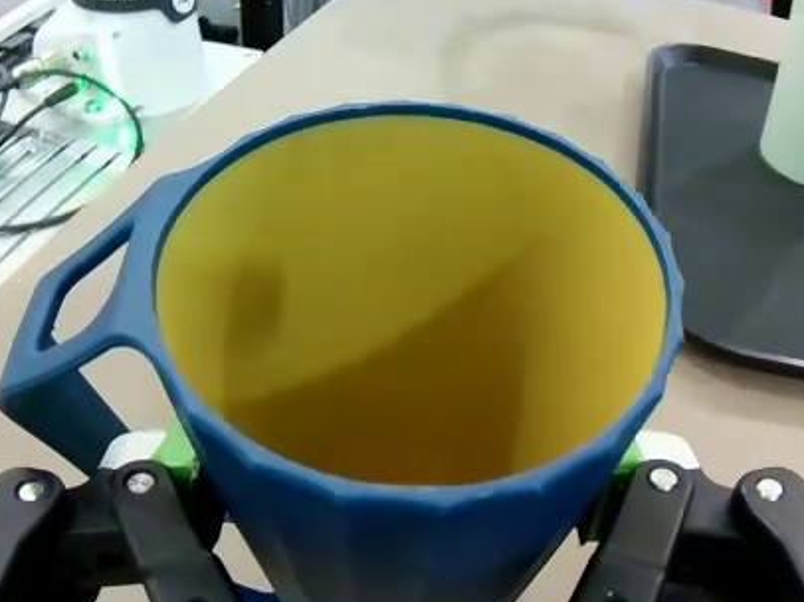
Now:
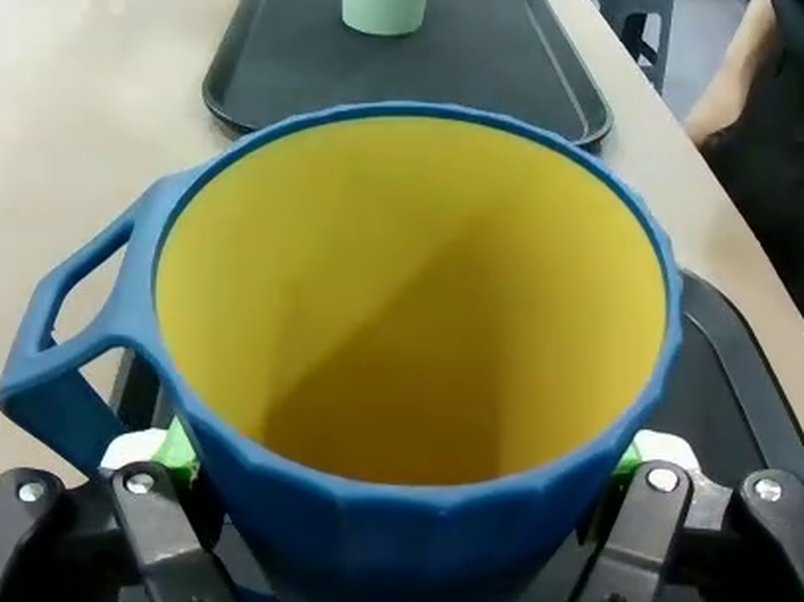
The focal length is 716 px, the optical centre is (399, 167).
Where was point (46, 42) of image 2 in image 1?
hidden
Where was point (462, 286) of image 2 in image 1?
out of view
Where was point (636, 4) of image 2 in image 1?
out of view
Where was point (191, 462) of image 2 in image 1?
on the gripper
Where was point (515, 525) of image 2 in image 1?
on the gripper
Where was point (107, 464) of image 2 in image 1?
on the gripper
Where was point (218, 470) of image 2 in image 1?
on the gripper
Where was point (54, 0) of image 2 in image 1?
[392, 53]
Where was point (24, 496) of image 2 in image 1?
on the gripper
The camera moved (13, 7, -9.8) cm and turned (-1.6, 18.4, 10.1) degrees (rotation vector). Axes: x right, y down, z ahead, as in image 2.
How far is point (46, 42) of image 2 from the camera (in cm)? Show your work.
Same point in image 1: hidden, so can't triangulate
Depth by eye ≈ 51.7 cm
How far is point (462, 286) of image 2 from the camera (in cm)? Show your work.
Same point in image 1: out of view, so can't triangulate
Depth by eye ≈ 13.9 cm
